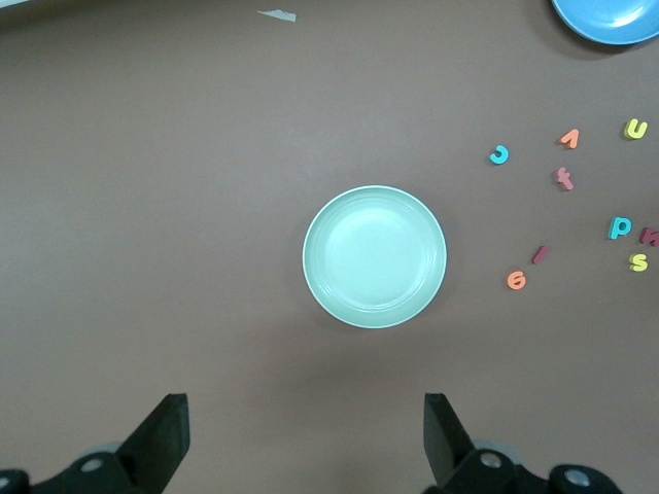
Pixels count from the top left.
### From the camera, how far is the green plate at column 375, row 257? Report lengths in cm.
56.6

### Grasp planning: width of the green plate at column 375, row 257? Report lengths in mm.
198

